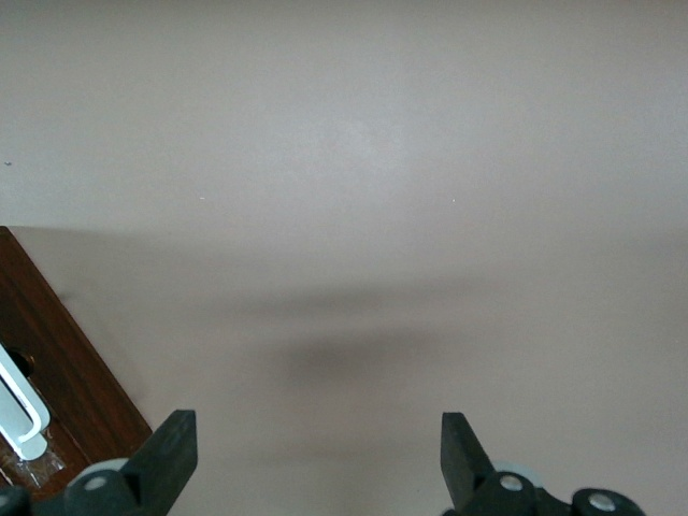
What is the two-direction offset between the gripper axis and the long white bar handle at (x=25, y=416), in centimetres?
31 to the left, then 14 down
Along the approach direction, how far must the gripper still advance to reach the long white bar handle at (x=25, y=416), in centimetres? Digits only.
24
